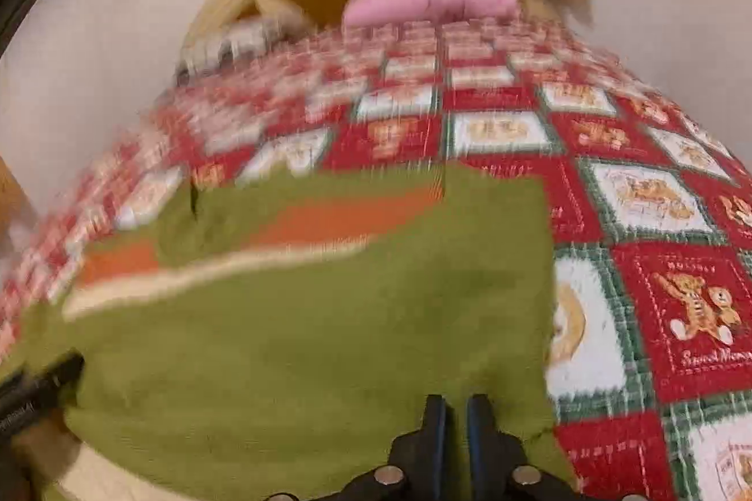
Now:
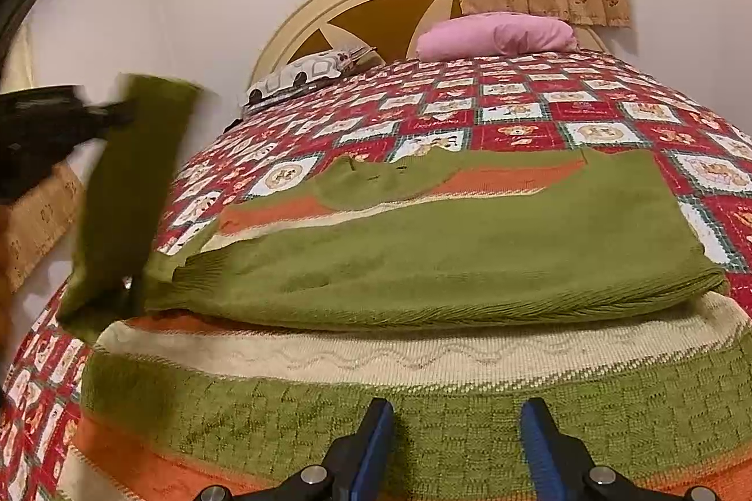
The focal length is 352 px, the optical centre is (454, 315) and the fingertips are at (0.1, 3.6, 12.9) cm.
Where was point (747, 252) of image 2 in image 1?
[662, 358]
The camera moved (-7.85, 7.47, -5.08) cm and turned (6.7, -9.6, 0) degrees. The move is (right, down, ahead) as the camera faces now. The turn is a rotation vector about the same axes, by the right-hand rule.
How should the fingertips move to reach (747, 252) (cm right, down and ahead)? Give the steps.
In image 1: (662, 358)
Lens distortion: too large to triangulate
Estimated depth ≈ 16.5 cm
Right of the camera ≈ 19.0 cm
Down from the camera ≈ -4.0 cm
From the fingertips = (right, down, depth) - fingertips = (19.0, -4.0, 16.5) - (0.1, 3.6, 12.9) = (18.9, -7.6, 3.6) cm
Is that point where the fingertips would close? no
